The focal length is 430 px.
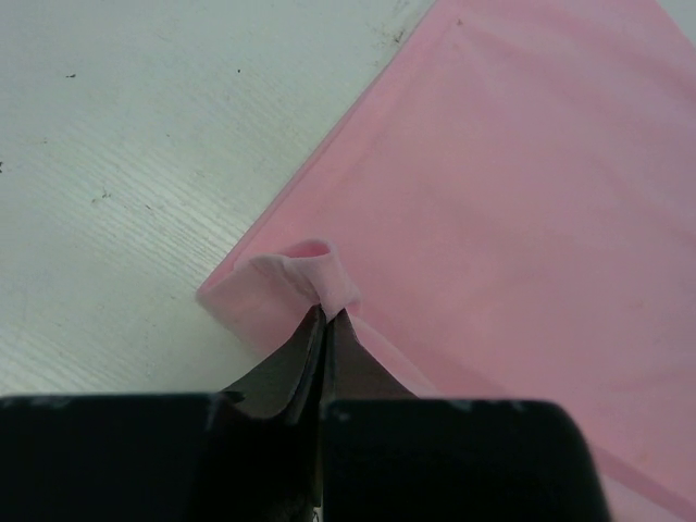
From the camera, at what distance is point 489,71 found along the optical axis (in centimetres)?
26.4

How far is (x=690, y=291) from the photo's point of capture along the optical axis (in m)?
0.305

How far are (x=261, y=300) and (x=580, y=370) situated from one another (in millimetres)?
205

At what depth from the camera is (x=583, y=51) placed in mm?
290

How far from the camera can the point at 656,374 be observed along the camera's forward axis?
0.949 ft

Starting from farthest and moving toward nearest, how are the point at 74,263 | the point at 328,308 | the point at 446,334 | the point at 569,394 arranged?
the point at 569,394 > the point at 446,334 > the point at 74,263 > the point at 328,308

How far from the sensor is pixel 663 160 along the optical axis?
0.306m

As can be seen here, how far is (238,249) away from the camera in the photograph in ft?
0.687

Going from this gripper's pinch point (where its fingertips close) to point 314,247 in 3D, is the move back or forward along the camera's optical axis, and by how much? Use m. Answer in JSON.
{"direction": "forward", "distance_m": 0.071}

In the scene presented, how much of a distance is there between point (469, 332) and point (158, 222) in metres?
0.175

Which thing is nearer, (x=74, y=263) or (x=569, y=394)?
(x=74, y=263)

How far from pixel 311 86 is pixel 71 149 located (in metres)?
0.120

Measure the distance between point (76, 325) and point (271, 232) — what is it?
3.78 inches

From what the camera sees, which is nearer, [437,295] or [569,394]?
[437,295]

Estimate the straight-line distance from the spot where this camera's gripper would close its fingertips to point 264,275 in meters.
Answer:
0.064

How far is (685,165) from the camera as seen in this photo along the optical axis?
0.314 metres

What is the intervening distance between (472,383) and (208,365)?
145 millimetres

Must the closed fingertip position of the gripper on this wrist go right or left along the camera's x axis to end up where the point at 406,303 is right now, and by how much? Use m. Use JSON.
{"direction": "right", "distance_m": 0.038}

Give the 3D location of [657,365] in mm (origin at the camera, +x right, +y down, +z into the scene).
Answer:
(214, 69, 290)

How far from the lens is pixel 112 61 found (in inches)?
7.77

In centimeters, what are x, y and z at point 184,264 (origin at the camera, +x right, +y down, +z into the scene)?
(-7.6, -0.1, 20.1)

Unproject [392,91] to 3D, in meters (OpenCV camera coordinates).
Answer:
(0.026, -0.099, 0.242)

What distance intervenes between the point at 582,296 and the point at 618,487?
4.93 inches

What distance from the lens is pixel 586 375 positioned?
0.888ft

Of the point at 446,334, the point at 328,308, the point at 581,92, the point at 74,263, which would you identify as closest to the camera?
the point at 328,308

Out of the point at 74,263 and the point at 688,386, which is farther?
the point at 688,386

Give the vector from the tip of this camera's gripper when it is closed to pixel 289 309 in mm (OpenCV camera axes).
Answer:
(-22, 4, 61)
